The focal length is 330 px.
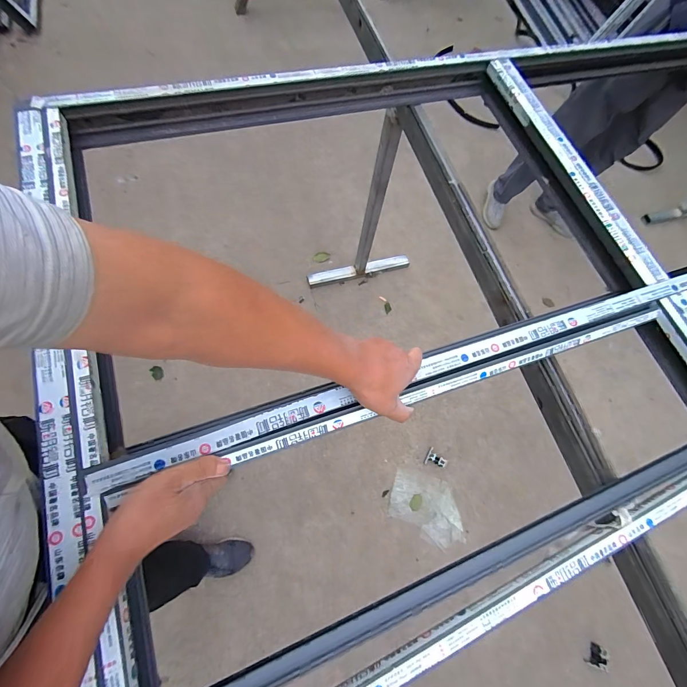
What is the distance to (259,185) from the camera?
170.7cm

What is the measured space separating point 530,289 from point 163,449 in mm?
1893

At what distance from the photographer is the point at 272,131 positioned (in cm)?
163.7

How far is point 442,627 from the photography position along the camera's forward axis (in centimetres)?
42.4

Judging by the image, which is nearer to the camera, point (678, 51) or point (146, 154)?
point (678, 51)

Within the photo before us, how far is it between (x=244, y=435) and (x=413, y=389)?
0.243 meters

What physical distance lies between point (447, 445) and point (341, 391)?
1056mm

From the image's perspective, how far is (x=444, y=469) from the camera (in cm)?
136.0

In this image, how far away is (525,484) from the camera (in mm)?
1402

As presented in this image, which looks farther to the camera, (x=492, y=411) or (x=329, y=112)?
(x=492, y=411)

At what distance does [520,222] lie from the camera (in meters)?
1.773

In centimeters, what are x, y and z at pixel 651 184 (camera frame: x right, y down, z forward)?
(188.7, -97.4, 202.4)

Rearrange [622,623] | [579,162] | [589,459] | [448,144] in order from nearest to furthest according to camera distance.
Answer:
1. [589,459]
2. [579,162]
3. [622,623]
4. [448,144]

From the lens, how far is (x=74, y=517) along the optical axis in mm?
379

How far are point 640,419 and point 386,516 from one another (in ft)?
3.862

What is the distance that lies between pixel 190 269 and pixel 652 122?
5.836 feet

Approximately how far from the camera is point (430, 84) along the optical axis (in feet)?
2.531

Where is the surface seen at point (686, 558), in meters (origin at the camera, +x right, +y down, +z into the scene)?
(1.288, 0.807, 1.239)

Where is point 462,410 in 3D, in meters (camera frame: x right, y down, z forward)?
(0.512, 0.286, 1.416)

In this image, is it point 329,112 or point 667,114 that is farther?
point 667,114

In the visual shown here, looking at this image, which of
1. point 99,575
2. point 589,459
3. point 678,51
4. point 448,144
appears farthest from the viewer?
point 448,144

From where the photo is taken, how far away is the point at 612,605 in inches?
46.52

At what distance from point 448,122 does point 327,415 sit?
2.194m
